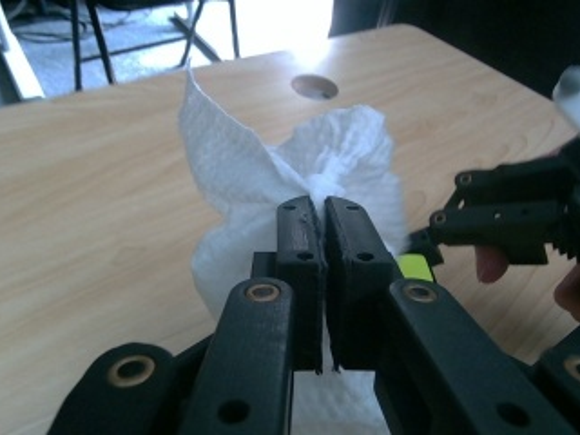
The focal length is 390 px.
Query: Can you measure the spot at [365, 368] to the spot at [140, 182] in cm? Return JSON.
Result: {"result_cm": 24.6}
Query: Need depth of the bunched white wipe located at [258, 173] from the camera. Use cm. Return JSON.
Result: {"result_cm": 12.5}
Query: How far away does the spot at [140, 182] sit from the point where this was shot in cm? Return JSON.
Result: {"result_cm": 28.5}
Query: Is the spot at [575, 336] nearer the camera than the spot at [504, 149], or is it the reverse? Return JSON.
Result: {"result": "spot at [575, 336]"}
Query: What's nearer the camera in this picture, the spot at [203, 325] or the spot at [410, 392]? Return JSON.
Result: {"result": "spot at [410, 392]"}
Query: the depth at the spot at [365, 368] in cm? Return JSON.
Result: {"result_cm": 8.2}
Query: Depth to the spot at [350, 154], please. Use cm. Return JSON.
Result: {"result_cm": 13.2}
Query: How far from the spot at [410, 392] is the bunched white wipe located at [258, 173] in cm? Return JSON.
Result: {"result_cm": 7.9}
